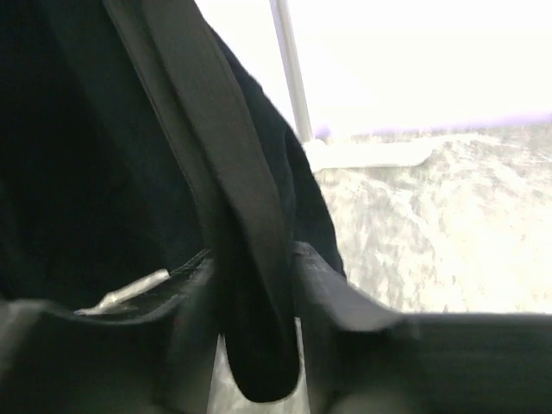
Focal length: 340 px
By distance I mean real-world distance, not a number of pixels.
> Tell me how far it is between the point at 468,98 and the point at 535,318.
66.0 centimetres
> Find out if the point at 355,38 is farther than 24 centimetres from the camera
Yes or no?
yes
> How much distance separates the camera from the point at 468,98?
58.0 centimetres
> Estimate the distance from the camera to the point at 422,21.
52.5 centimetres
